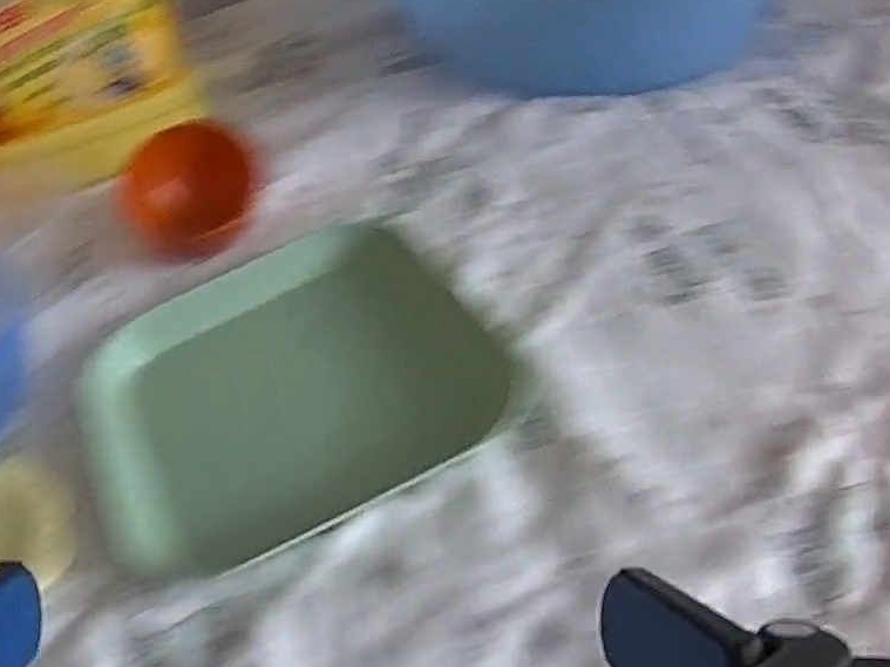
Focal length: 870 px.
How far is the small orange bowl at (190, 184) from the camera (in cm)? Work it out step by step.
Actual span ≈ 6.5 cm
Opposite edges: (141, 237), (241, 138)
Span in pixels = sqrt((241 - 141)^2 + (237 - 138)^2) = 141 px
Distance from the camera = focal length * actual span / span in pixels = 870 * 6.5 / 141 = 40.1 cm
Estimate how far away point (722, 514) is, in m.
0.23
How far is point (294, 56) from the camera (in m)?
0.51
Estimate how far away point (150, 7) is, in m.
0.44
